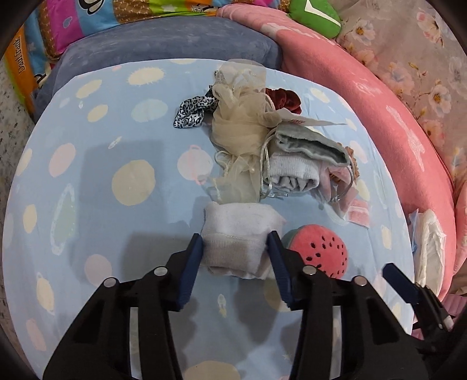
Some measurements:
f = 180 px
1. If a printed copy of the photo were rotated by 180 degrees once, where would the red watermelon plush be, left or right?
left
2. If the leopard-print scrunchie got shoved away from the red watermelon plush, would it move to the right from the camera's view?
no
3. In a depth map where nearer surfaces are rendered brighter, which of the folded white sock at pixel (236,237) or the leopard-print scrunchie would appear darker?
the leopard-print scrunchie
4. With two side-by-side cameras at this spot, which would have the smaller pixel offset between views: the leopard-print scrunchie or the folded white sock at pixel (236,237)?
the leopard-print scrunchie
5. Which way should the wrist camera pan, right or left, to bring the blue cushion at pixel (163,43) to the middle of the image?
left
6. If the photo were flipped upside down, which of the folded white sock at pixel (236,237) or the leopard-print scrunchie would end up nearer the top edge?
the folded white sock
